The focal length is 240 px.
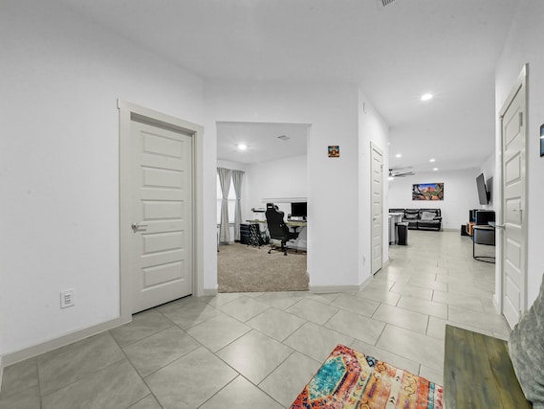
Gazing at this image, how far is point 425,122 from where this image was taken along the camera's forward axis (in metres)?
4.49

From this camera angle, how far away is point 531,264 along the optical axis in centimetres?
168

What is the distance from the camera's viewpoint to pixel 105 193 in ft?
6.67

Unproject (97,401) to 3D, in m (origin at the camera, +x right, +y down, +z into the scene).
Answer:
(-0.98, 1.11, 1.32)

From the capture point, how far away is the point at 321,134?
299 cm

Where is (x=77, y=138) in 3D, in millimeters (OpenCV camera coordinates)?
(-1558, -530, 1873)

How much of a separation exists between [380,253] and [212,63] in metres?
3.69

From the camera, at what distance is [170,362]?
1647 mm

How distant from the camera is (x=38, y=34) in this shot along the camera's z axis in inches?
66.9

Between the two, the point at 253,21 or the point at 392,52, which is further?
the point at 392,52

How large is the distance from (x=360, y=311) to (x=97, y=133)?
9.74ft

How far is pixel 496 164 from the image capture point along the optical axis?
2.59 m

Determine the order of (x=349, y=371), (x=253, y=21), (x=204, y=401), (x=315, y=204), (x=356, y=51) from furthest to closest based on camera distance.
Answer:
(x=315, y=204)
(x=356, y=51)
(x=253, y=21)
(x=349, y=371)
(x=204, y=401)

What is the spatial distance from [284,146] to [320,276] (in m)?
3.47

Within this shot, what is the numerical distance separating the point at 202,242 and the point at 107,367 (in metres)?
1.38

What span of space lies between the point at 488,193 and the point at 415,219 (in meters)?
3.53

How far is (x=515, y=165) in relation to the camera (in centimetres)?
199

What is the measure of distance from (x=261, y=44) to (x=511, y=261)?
300cm

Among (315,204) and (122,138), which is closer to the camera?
(122,138)

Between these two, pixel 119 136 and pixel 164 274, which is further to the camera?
pixel 164 274

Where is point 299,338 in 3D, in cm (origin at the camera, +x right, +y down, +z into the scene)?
(22, 110, 197)

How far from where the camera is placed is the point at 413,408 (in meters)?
1.32

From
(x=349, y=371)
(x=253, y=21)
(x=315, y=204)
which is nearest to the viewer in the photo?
(x=349, y=371)
